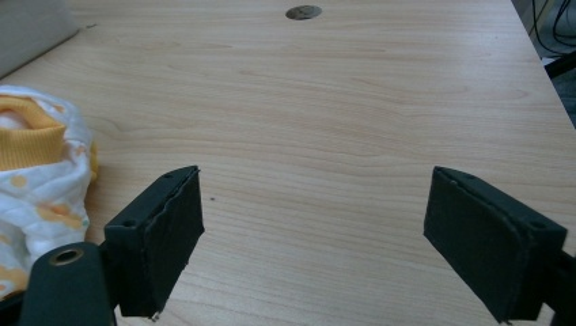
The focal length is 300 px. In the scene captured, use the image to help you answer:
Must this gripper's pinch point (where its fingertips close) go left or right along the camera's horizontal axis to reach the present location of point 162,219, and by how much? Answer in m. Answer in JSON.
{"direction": "left", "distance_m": 0.039}

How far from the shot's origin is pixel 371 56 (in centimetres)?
30.4

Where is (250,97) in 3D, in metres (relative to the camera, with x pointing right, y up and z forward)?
(-0.034, 0.061, 0.277)

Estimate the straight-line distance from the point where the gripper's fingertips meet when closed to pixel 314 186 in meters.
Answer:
0.086

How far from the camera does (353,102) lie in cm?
25.4

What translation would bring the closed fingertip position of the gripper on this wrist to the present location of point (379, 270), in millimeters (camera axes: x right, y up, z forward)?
(40, -51, 43)

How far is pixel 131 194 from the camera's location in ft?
0.689

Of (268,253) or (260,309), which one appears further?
(268,253)

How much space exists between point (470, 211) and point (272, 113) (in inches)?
7.78

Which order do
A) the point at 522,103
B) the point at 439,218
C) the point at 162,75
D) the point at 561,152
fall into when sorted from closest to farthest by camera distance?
the point at 439,218, the point at 561,152, the point at 522,103, the point at 162,75

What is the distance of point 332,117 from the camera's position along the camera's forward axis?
0.799 feet

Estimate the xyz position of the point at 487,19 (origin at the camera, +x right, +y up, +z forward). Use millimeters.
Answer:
(226, 162, 332)

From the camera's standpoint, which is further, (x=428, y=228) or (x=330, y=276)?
(x=330, y=276)

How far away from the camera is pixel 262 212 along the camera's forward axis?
7.39 inches

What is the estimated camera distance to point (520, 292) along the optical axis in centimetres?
6.5

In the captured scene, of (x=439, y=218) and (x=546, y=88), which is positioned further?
(x=546, y=88)

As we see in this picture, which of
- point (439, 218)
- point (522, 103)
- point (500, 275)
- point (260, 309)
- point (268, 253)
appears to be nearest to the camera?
point (500, 275)

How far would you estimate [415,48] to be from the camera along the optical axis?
0.305 metres

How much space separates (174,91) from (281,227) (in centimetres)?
19.7

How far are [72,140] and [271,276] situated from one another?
0.497 ft

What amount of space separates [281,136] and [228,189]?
0.062 m

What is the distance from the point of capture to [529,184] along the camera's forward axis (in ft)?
0.595

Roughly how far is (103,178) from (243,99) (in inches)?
5.20

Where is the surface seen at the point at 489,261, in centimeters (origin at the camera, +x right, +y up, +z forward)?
(4.9, -2.4, 7.1)

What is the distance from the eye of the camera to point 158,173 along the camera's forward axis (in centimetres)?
22.2

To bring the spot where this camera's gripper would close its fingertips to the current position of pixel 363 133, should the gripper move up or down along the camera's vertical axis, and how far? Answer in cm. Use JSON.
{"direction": "up", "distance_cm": 2.9}

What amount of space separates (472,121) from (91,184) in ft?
0.961
